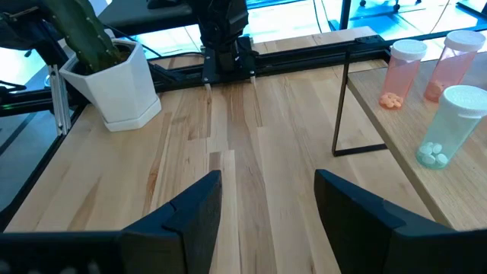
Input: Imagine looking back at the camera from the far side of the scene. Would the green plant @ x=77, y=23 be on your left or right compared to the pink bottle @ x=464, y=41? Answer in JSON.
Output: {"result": "right"}
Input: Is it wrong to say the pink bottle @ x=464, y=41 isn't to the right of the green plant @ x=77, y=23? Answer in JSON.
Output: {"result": "yes"}
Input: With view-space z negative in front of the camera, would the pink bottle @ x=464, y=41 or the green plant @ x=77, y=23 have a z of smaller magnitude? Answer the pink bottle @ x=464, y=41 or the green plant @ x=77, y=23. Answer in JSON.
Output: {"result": "the pink bottle"}
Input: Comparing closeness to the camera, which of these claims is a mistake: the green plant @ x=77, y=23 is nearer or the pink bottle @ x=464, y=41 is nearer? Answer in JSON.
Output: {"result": "the green plant is nearer"}
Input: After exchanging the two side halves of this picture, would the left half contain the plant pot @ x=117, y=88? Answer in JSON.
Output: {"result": "no"}
